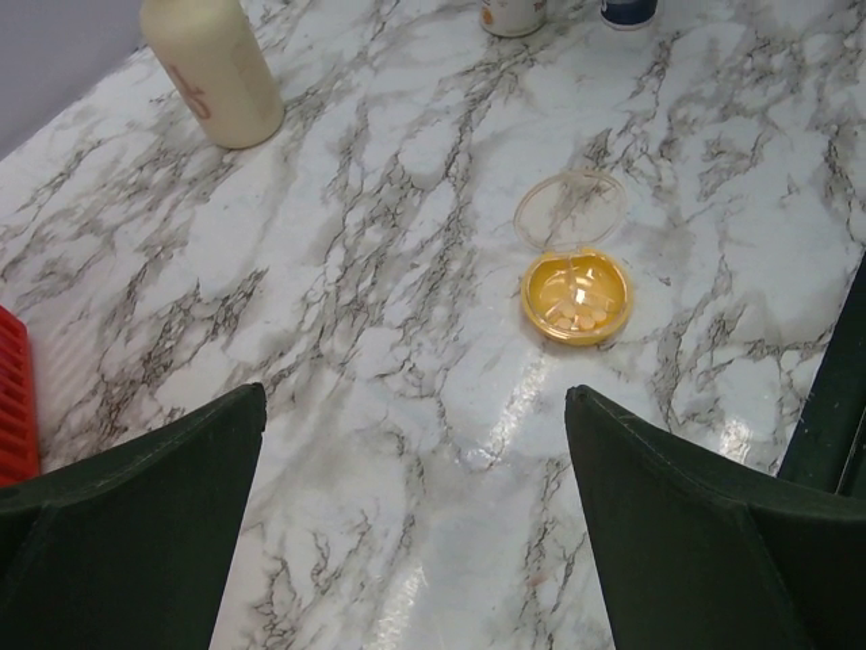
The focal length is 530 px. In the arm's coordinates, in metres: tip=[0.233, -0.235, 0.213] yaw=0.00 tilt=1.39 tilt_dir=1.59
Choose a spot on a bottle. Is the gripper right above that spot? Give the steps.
Bottle: at (203, 41)
Where the gripper would land: (461, 520)
Gap right in the image ≈ -0.177 m
Gap up in the image ≈ 0.324 m
Image right, in the arm's axes = (cos(yaw), sin(yaw)) = (cos(0.00), sin(0.00)) = (1.000, 0.000)
Image up, in the arm's axes = (-sin(yaw), cos(yaw)) = (0.000, 1.000)
Move = gap right × image right + gap up × image up = -0.177 × (1.000, 0.000) + 0.324 × (0.000, 1.000) = (-0.177, 0.324) m
New position = tip + move = (0.233, -0.235) + (-0.177, 0.324) = (0.056, 0.089) m
Distance to move = √((-0.177)² + 0.324²) = 0.369 m
Lined up (within 0.02 m)? 0.369 ≥ 0.02, so no
